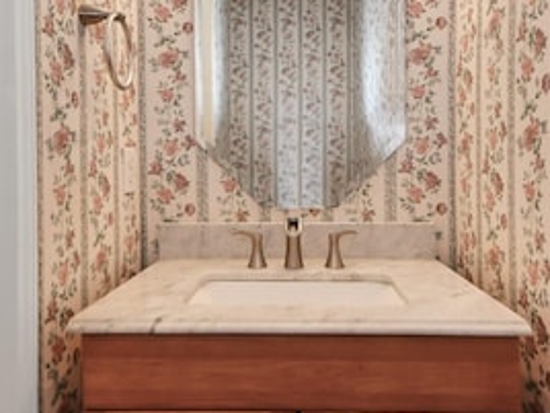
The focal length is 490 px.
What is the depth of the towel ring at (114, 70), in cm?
103.8
